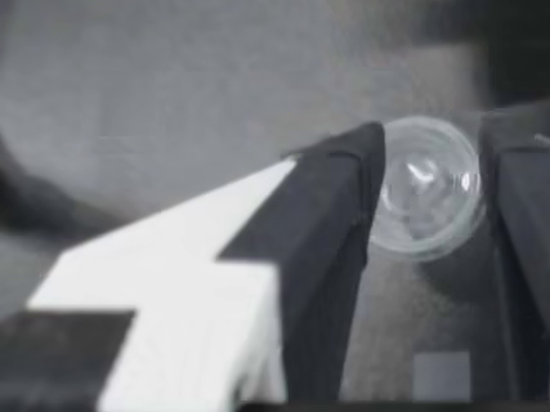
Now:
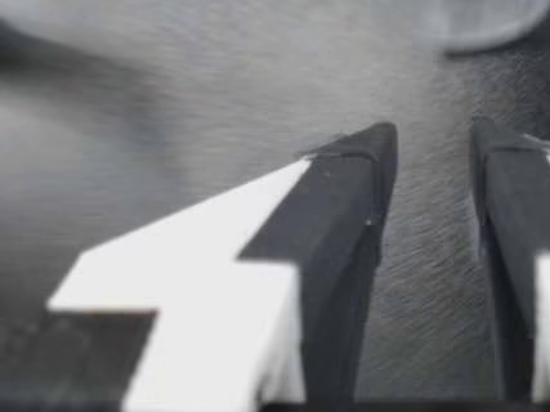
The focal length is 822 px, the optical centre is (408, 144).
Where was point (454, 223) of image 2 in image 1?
[402, 375]
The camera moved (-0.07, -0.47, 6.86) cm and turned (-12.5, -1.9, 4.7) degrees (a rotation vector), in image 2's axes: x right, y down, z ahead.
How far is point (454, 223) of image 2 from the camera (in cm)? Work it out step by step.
In image 1: (402, 375)
Lens distortion: small
Corrected for the turn = (402, 375) rotated by (12.5, 1.9, -4.7) degrees = (440, 189)
Disparity in y = 189 - 223 = -34 px
Pixels from centre = 189 - 144 = 45 px
Depth = (focal length * move down - pixels from centre * move ahead) / disparity = (822 * (-0.47) - 45 * 6.86) / (-34) = (-386.34 - 308.7) / (-34) = -695.04 / (-34) = 20.4 cm
